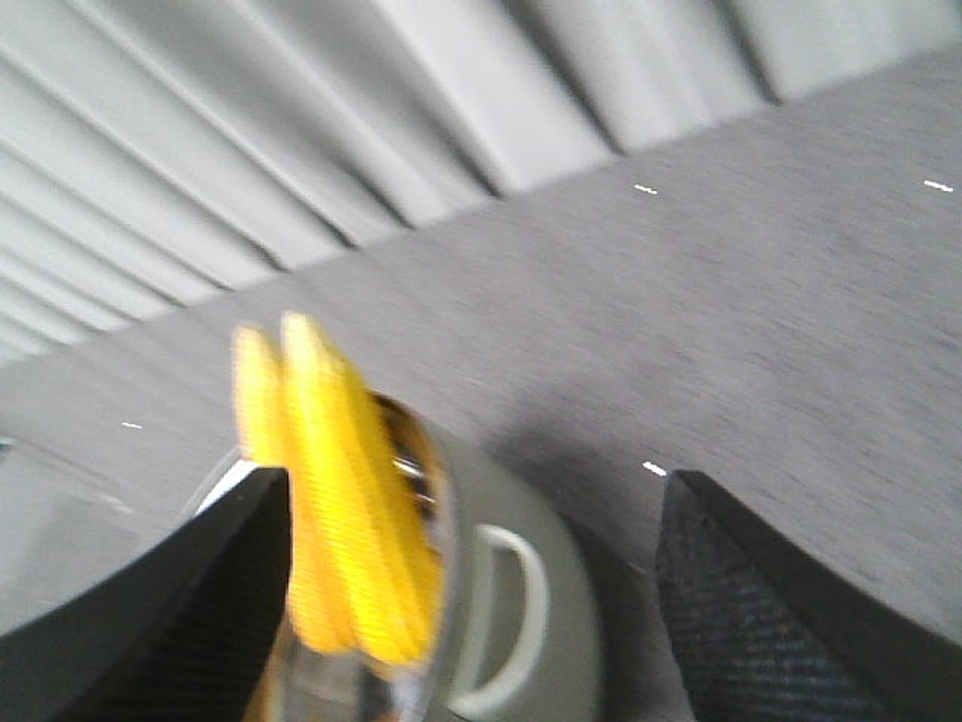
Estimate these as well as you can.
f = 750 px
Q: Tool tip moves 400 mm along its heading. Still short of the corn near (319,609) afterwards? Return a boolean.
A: False
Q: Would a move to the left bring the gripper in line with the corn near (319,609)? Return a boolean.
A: True
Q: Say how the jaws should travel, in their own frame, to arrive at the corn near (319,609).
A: 82 mm left; 199 mm down; 211 mm forward
